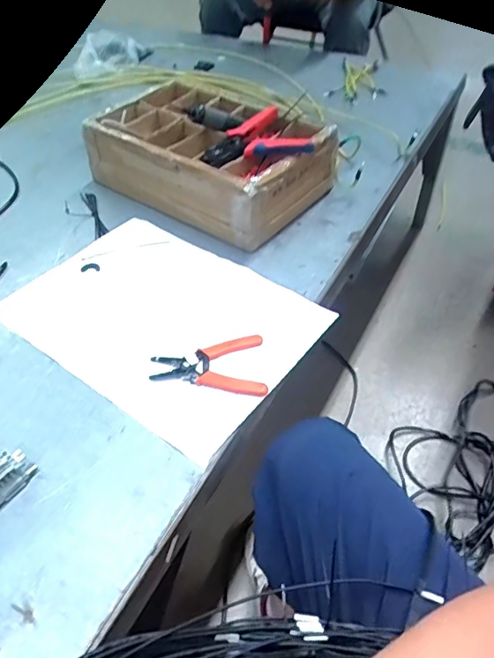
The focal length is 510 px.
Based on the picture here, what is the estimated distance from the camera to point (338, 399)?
4.104 feet

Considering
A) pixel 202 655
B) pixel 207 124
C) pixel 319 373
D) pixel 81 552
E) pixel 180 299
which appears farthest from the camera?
pixel 319 373

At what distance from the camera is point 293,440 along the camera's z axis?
1.834ft

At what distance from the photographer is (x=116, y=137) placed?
0.93 metres

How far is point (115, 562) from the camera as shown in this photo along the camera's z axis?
507mm

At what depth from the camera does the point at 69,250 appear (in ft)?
2.90

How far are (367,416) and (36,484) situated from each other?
808mm

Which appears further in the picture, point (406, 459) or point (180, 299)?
point (406, 459)

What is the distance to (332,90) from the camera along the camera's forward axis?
4.539ft

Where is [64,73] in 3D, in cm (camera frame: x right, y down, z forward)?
(-52.3, -73.4, 147.1)

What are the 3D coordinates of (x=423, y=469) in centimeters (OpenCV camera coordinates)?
(37.1, 29.6, 108.1)

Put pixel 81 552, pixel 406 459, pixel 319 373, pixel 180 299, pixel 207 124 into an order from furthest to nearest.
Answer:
1. pixel 319 373
2. pixel 406 459
3. pixel 207 124
4. pixel 180 299
5. pixel 81 552

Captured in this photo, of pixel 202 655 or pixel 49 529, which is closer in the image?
pixel 202 655

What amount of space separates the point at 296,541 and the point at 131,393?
0.27 m

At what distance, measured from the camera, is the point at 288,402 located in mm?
1239

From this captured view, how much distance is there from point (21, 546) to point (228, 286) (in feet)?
1.48

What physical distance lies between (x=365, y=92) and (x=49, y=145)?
0.78 m

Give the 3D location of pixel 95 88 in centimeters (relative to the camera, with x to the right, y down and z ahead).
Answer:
(-42.6, -67.8, 144.3)

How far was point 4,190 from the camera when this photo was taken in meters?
1.03

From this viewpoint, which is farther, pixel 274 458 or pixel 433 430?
pixel 433 430

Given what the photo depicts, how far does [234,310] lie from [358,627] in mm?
436

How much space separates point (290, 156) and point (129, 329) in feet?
1.32

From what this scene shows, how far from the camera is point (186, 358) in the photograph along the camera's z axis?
26.88 inches
